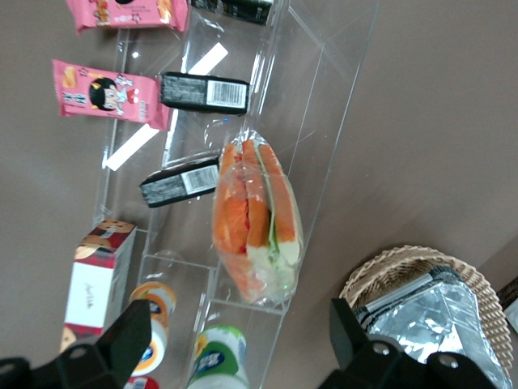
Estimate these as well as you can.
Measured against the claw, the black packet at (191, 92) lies left.
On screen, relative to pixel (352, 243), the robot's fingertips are lower.
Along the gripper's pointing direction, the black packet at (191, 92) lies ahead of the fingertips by 0.120 metres.
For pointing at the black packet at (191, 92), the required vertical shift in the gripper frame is up.
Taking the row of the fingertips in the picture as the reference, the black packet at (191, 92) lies above it.
